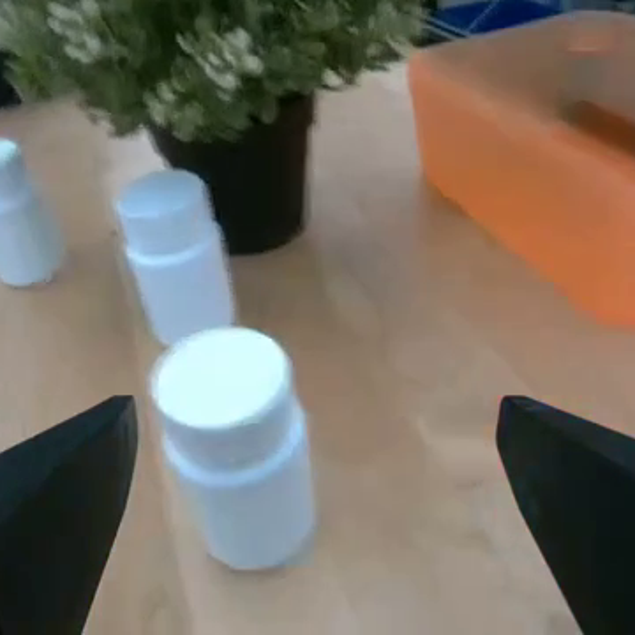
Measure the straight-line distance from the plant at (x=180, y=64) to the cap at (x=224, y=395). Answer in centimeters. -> About 11.4 centimeters
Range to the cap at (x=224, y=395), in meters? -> About 0.142 meters
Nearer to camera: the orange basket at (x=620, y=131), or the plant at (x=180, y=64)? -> The plant
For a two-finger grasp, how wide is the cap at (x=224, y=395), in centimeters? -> About 3.4 centimeters
